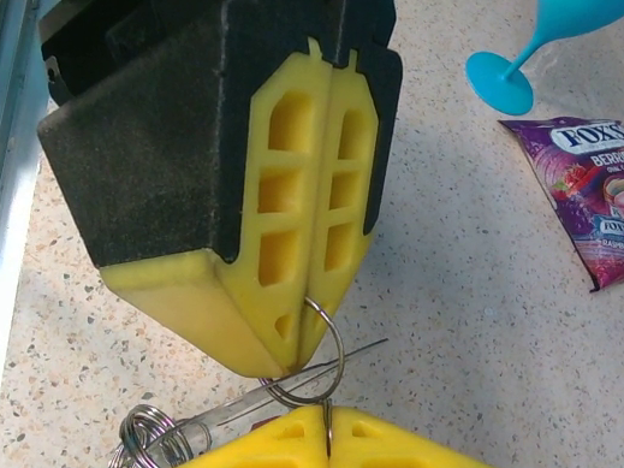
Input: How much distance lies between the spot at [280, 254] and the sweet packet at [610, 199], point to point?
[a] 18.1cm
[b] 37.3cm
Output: b
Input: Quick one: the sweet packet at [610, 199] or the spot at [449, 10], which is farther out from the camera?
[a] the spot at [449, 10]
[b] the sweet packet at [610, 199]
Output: a
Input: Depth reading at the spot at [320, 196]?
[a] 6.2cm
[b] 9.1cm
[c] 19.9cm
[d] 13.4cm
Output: b
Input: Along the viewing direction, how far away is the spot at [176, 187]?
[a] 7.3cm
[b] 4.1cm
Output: a
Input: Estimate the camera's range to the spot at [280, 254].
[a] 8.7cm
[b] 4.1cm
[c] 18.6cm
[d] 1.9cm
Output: a
